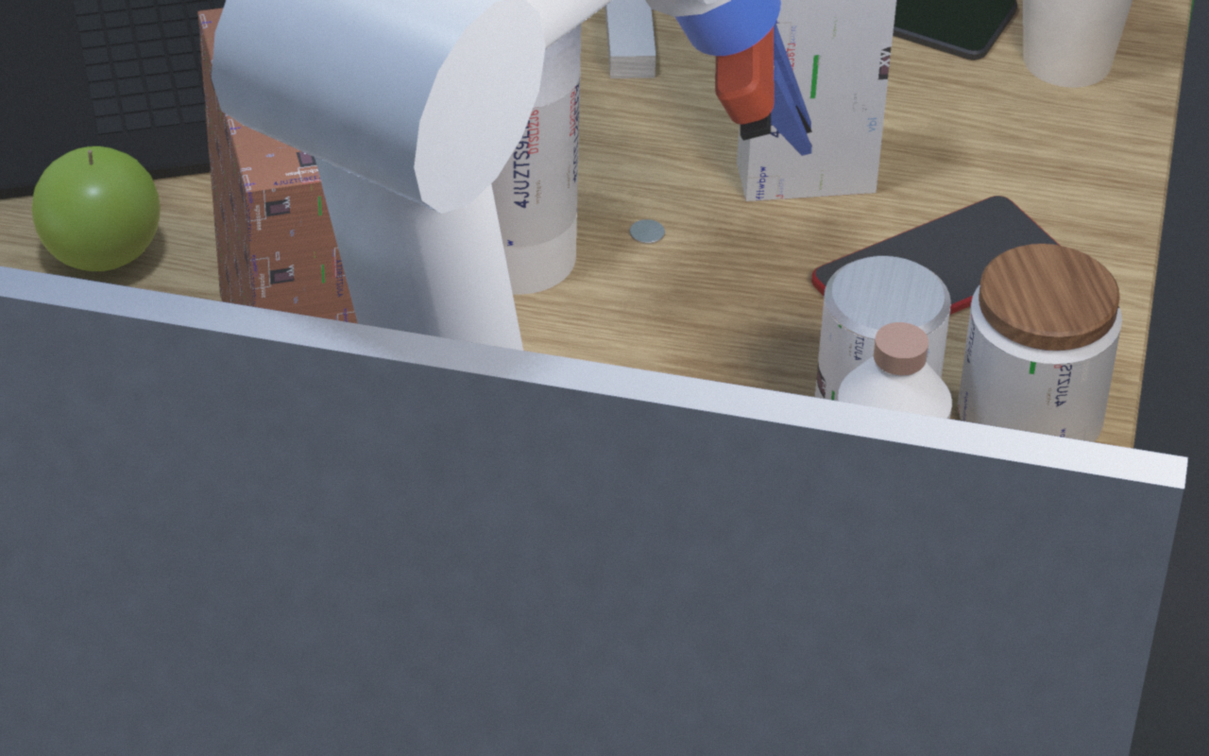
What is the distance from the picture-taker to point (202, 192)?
2.112 meters

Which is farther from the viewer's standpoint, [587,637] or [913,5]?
[913,5]

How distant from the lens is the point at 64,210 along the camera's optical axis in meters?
2.003

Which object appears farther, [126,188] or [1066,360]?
[126,188]

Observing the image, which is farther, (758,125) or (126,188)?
(126,188)

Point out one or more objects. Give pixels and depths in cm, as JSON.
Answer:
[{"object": "coin", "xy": [647, 231], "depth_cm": 209.0}]

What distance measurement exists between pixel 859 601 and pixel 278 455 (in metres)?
0.287

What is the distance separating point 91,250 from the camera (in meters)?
2.012

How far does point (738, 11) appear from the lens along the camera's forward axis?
6.016 feet

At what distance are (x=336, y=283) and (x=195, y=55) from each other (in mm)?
424

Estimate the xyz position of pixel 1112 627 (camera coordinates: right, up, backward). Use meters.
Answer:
(0.238, -0.116, -1.509)

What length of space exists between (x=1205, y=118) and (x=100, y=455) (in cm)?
227.1

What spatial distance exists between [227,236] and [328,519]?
39.6cm

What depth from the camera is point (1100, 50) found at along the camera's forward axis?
2.193m

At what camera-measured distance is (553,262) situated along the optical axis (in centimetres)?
203.9

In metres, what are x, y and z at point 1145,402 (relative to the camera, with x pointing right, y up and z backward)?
(0.551, -0.025, -3.284)

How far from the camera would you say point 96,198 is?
6.567 feet

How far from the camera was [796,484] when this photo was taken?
4.885ft
